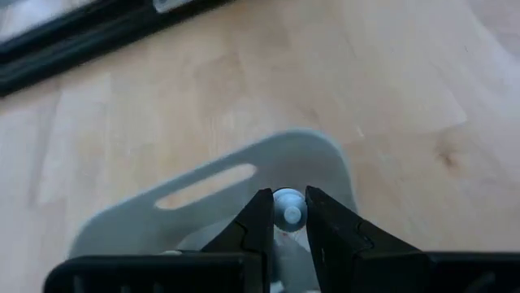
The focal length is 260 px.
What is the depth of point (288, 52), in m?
0.23
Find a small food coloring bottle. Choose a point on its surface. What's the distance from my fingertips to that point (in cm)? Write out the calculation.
Where the fingertips would meet: at (286, 195), depth ≈ 11.0 cm
Small food coloring bottle: at (288, 207), depth ≈ 9.0 cm
Forward = object depth - fingertip depth = 9.0 - 11.0 = -2.0 cm
Right of the fingertips ≈ -0.1 cm
Down from the fingertips ≈ 0.1 cm
Total distance = sqrt(forward^2 + right^2 + down^2) = sqrt((-2.0)^2 + (-0.1)^2 + 0.1^2) = 2.0 cm
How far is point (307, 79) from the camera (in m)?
0.22
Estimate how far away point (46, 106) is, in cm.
29.4
